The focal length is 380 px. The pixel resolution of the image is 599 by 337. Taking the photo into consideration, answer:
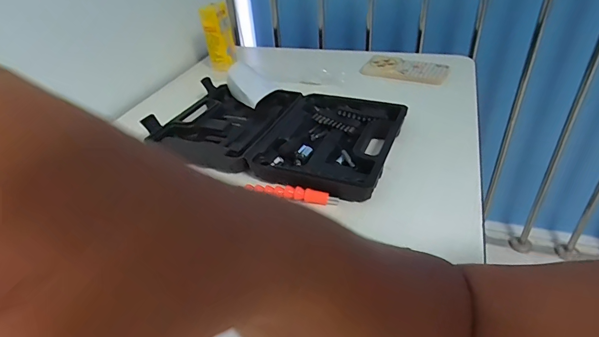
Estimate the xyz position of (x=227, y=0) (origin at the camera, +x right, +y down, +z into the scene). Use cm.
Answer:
(-19.3, -45.3, 101.1)

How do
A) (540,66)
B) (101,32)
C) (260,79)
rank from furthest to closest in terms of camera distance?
1. (101,32)
2. (540,66)
3. (260,79)

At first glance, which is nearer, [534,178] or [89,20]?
[534,178]

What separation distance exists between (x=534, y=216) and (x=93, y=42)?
1649 mm

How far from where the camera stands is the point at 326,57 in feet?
2.92

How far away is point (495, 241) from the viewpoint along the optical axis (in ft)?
4.04

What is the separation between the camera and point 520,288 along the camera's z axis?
8.95 inches

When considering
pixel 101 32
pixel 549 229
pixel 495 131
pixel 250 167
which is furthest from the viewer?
pixel 101 32

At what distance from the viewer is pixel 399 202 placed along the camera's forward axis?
1.12m

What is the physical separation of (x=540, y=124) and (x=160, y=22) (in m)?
1.22

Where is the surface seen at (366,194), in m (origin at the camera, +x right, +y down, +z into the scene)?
(0.077, 0.030, 0.435)

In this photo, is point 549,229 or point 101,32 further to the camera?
point 101,32

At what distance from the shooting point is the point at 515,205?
1.21m

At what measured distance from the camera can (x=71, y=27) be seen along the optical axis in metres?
1.34

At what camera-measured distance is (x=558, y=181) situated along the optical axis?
113.9cm

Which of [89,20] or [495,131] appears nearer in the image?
[495,131]

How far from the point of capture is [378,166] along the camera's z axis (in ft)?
1.52

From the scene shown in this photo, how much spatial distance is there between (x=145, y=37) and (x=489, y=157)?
1226 millimetres

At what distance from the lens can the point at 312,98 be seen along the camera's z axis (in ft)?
2.09

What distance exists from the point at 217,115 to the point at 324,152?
8.71 inches

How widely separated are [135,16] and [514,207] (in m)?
1.41

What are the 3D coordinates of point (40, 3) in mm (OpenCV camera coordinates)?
(-882, -563, 1279)

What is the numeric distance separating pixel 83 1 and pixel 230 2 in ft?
2.03
